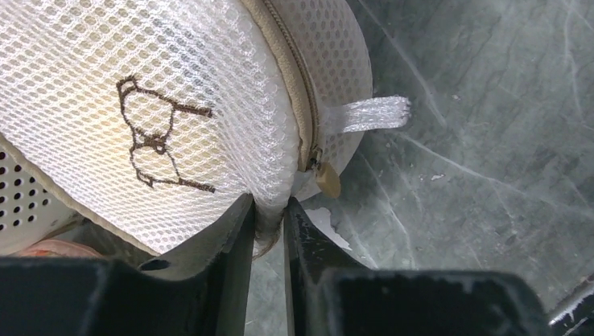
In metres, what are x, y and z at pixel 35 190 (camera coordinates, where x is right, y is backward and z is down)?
(-0.190, -0.244, 0.017)

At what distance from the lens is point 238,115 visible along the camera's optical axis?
11.9 centimetres

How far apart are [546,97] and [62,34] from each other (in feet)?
0.72

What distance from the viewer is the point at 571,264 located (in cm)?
18.6

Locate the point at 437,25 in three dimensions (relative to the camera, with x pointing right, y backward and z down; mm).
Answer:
(76, -190, -78)

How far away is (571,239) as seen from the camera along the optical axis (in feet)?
0.60

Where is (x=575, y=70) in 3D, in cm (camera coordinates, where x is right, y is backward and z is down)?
(13.6, -17.2, -4.8)

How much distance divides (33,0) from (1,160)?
149 millimetres

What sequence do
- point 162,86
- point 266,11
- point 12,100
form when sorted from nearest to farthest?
point 266,11 < point 162,86 < point 12,100

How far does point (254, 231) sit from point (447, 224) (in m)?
0.12

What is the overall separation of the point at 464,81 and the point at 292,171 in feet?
0.40

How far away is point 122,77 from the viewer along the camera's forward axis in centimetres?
12.6

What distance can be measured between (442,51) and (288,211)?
13.3cm

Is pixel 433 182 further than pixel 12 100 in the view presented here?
Yes

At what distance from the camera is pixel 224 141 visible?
0.424 ft

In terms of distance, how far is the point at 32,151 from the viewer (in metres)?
0.16

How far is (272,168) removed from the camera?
122 millimetres

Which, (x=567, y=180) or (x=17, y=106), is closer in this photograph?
(x=17, y=106)

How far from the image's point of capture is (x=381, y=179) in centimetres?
21.4

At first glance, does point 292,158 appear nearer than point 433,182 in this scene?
Yes

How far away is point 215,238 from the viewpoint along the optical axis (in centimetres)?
9.4

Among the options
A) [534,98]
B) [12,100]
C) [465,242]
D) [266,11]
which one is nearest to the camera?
[266,11]

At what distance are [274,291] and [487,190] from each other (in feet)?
0.51
